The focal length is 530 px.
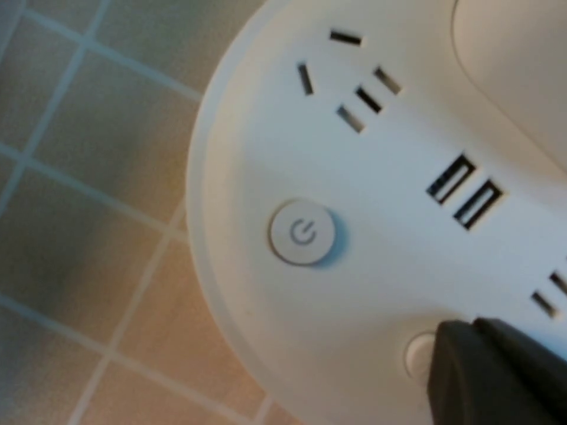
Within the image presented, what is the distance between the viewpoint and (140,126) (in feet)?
0.517

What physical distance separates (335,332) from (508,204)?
5.0 cm

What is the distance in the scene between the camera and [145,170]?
0.157 meters

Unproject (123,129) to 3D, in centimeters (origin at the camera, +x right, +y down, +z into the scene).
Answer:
(-4.7, -2.4, 15.7)

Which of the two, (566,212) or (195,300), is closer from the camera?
(566,212)

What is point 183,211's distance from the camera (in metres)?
0.157

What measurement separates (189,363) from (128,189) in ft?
0.177

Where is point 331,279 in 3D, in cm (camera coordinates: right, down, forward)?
(1.1, 1.6, 12.4)

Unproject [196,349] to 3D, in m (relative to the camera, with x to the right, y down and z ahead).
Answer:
(-0.025, 0.040, 0.154)

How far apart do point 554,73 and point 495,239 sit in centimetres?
4.0

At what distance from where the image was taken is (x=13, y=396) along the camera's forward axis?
0.153m

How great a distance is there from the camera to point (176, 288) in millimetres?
155

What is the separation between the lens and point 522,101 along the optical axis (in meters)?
0.116

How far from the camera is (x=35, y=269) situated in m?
0.155

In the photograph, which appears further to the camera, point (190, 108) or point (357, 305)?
point (190, 108)

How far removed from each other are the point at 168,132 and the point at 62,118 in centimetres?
3.1

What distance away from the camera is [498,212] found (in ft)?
0.411

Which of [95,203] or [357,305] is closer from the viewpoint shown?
[357,305]

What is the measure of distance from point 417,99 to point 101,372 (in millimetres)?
114

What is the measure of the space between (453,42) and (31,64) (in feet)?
0.386

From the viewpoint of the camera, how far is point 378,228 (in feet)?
0.408
